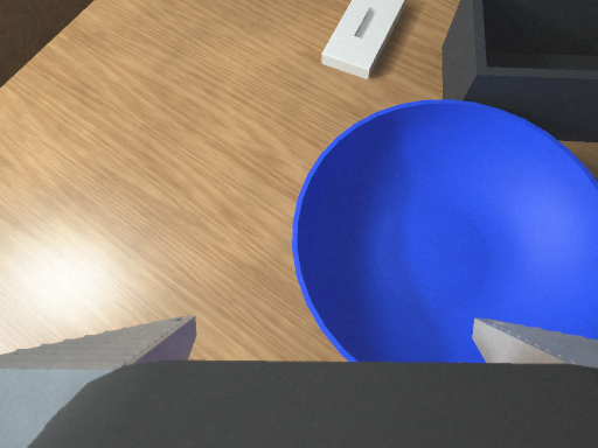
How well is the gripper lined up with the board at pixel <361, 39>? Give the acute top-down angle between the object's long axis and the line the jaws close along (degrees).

65

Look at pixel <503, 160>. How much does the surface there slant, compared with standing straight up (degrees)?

42

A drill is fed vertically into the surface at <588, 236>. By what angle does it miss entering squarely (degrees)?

58

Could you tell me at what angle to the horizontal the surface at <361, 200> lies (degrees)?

32

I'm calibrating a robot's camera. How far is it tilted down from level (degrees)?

71

